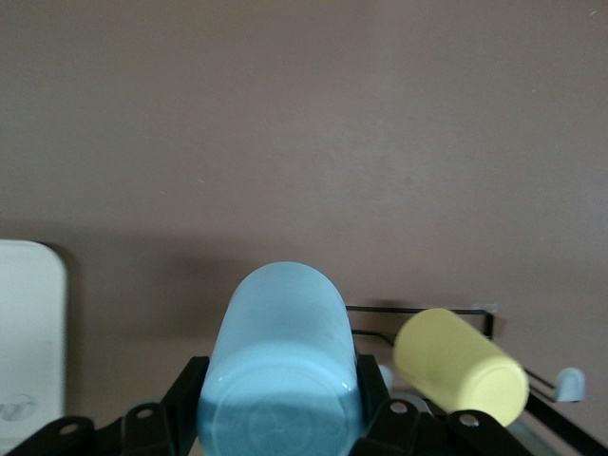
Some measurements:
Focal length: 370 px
Let me know whether the blue cup is farther from the camera than 16 centimetres.
No
Of pixel column 357, row 234 and pixel column 578, row 384, is the latter farther from the camera?
No
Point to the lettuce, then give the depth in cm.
No lettuce in view
